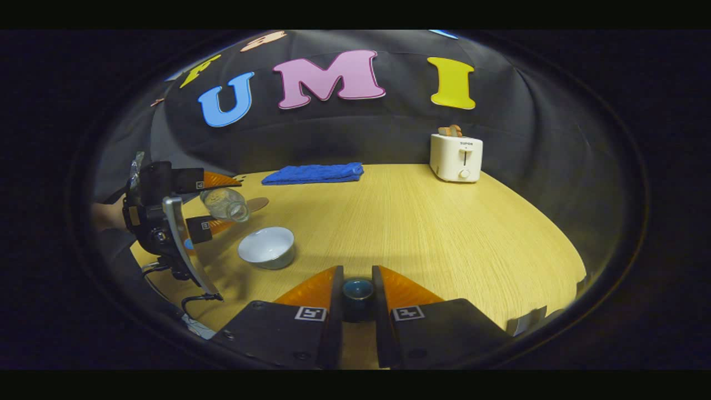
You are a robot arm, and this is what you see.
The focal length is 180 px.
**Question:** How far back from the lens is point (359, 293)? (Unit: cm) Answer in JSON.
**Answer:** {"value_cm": 11.0}

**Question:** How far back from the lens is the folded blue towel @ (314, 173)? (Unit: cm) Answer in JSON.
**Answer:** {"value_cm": 58.0}

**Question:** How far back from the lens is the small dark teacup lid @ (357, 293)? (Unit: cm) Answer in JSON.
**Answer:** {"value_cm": 10.9}

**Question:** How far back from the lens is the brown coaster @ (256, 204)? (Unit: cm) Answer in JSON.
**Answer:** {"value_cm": 44.3}

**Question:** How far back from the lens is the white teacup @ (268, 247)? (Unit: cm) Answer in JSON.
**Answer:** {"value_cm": 24.3}

